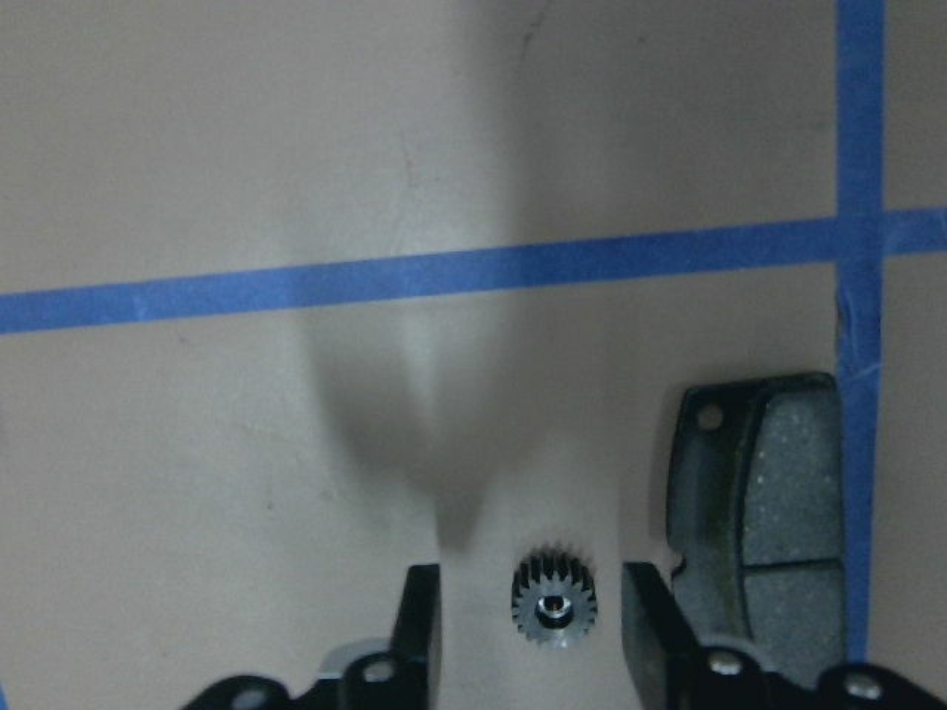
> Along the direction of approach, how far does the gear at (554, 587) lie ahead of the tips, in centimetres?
1.2 cm.
